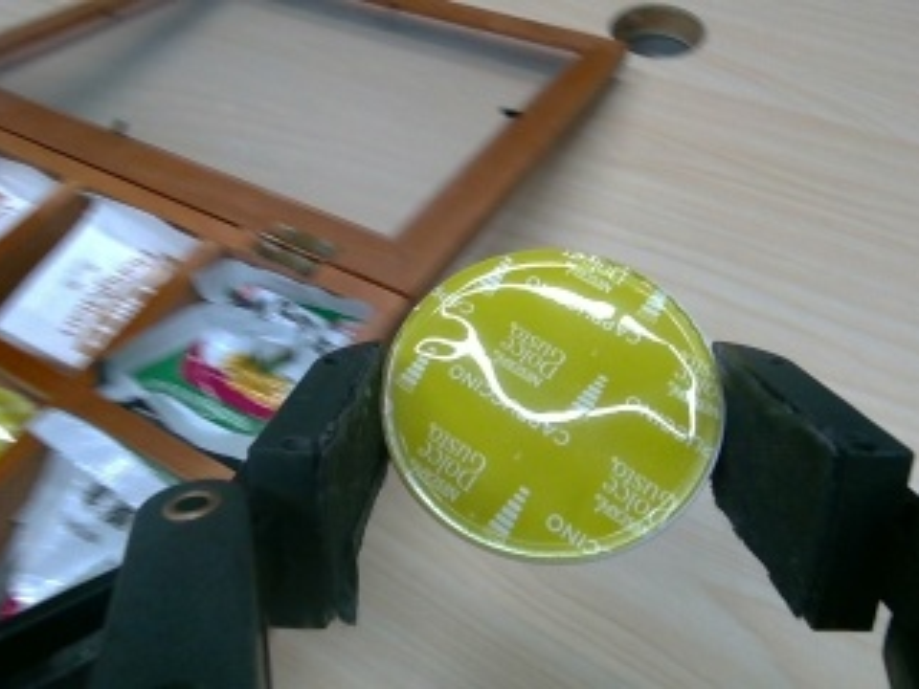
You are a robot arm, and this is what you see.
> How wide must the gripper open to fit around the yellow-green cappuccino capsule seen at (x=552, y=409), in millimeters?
49 mm
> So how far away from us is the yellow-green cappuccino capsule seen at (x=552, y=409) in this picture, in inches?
3.5 in
